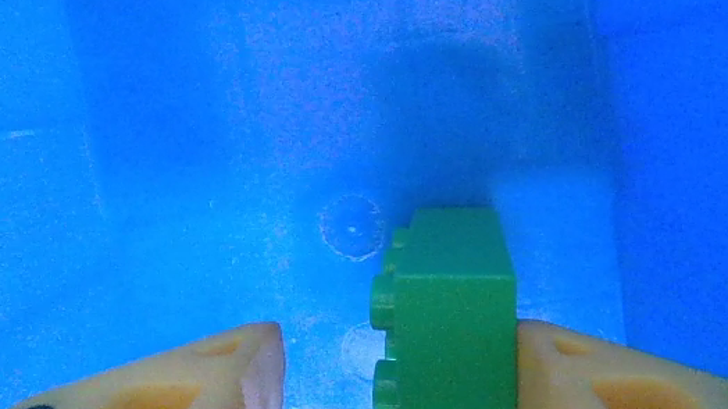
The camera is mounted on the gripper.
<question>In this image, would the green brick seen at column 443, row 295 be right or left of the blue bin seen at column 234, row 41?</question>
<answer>Right.</answer>
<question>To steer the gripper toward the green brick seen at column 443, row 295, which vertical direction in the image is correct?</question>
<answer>Up.</answer>
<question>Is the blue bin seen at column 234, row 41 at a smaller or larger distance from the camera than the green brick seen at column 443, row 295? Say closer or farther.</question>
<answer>Farther.</answer>
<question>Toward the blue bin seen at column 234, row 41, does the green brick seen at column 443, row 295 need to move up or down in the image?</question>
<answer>Up.</answer>
